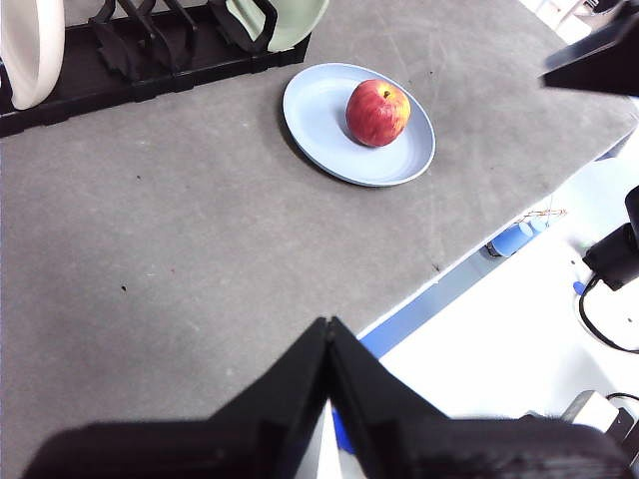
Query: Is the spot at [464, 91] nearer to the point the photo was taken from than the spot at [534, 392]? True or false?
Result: False
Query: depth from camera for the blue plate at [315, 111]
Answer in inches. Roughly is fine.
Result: 22 inches.
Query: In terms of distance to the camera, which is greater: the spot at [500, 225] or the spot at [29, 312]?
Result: The more distant is the spot at [500, 225].
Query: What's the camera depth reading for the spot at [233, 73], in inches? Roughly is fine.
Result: I'd estimate 22 inches.
